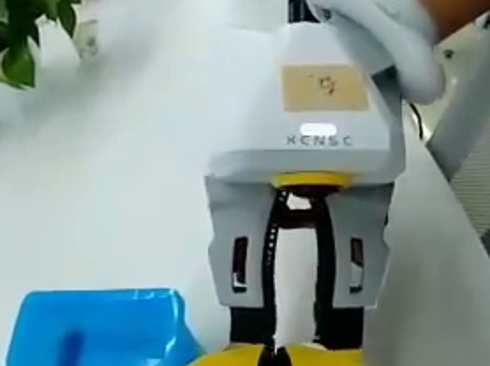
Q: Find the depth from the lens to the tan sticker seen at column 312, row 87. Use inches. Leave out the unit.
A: 4.2
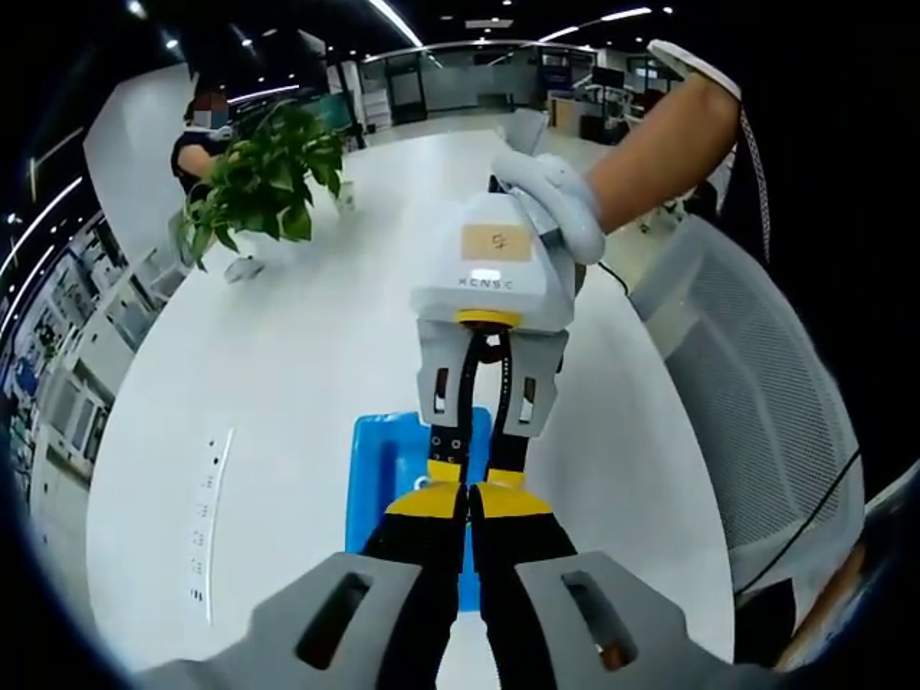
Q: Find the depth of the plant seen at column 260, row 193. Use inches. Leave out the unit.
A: 15.4
